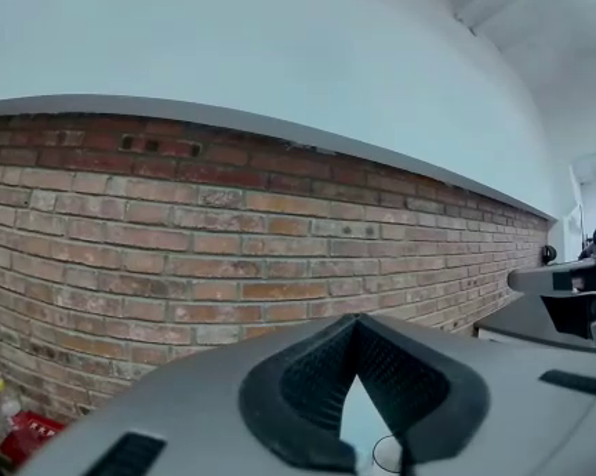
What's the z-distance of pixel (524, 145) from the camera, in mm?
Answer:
853 millimetres
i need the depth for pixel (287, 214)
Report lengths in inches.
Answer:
22.5 inches
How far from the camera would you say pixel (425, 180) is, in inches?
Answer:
27.7 inches
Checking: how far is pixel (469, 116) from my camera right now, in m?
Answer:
0.630 metres
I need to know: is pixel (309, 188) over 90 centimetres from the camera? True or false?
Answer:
false
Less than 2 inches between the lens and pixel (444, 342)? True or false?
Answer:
false
